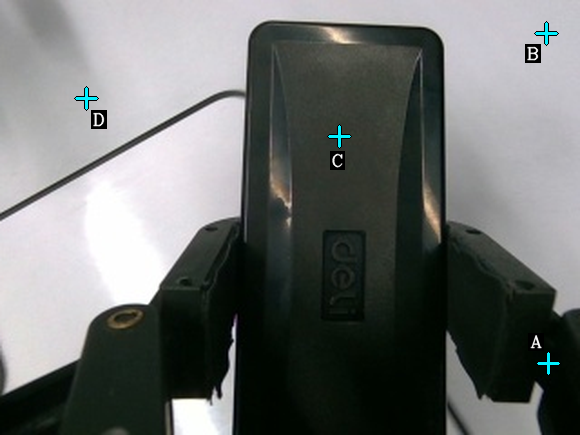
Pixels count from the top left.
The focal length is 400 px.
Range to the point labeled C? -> Approx. 82 millimeters.
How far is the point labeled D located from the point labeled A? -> Approx. 225 millimeters.
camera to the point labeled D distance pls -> Approx. 208 millimeters.
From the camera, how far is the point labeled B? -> Approx. 195 millimeters.
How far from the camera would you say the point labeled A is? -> Approx. 61 millimeters.
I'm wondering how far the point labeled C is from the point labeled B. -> Approx. 181 millimeters.
